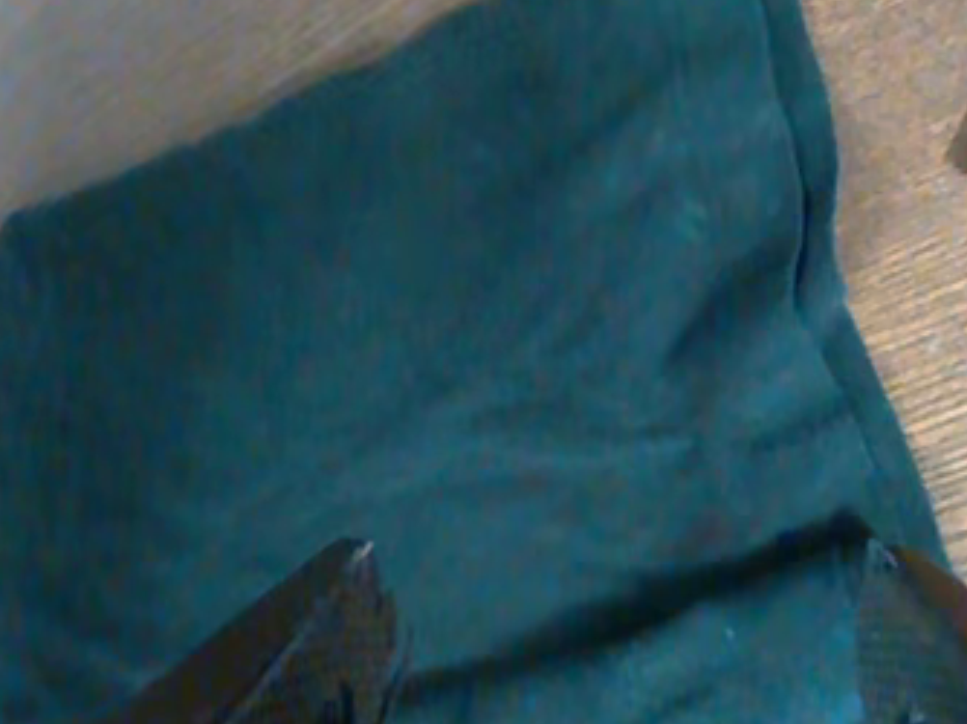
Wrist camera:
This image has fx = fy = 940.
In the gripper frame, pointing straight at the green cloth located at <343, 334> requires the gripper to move down.
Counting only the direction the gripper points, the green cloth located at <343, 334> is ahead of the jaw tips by 0.17 m.
